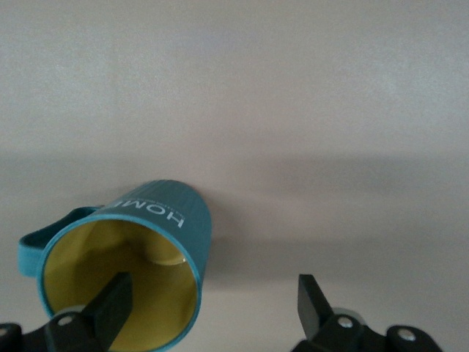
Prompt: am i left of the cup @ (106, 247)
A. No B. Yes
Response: A

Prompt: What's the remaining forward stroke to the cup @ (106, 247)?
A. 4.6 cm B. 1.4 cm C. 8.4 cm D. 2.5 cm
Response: A

